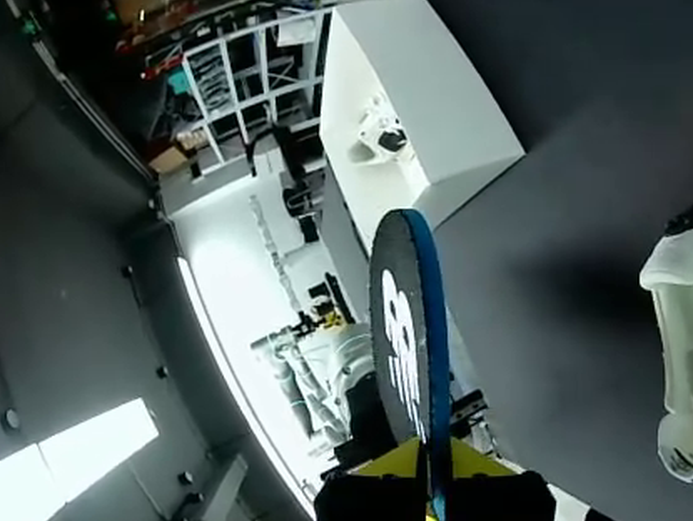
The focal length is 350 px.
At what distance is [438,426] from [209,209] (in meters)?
5.259

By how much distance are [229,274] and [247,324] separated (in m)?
0.734

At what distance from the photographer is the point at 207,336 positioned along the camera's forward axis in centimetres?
451.4

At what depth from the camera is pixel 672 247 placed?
0.485ft

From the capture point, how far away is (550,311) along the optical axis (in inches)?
17.26

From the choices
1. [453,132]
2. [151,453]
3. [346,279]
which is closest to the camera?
[453,132]

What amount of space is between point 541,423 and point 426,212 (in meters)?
0.491

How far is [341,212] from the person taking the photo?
1.610m

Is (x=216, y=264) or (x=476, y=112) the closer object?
(x=476, y=112)

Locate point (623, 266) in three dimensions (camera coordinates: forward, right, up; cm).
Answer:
(28.3, 28.5, 0.3)

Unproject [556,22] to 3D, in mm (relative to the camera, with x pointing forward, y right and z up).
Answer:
(245, 183, 251)

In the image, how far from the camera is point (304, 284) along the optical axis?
4.273 metres

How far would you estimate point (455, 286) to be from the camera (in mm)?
739

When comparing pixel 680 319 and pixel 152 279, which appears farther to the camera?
pixel 152 279

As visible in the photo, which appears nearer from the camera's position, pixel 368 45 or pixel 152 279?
pixel 368 45

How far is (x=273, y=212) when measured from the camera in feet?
15.805

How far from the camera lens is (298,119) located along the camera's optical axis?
469.2cm

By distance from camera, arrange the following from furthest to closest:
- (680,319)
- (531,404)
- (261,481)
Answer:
1. (261,481)
2. (531,404)
3. (680,319)

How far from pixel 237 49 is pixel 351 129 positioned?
3638 mm

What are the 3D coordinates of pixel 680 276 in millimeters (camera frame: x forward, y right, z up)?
(134, 189, -1)

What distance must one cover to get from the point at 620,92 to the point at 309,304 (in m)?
4.117

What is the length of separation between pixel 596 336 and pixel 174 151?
4875 millimetres

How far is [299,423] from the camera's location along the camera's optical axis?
1427mm
